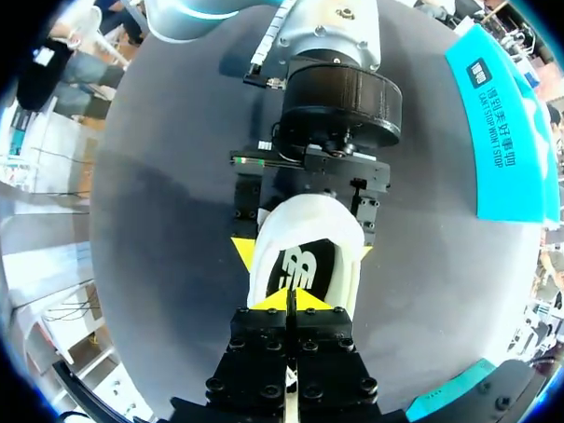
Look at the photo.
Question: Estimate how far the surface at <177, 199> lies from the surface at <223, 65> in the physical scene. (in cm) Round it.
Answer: 19 centimeters

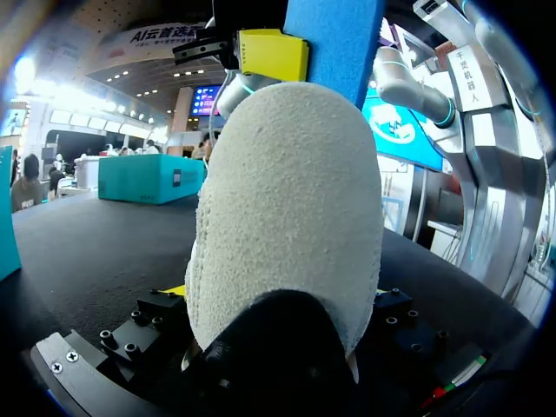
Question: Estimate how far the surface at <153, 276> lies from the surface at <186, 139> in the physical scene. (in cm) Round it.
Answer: 658 centimeters

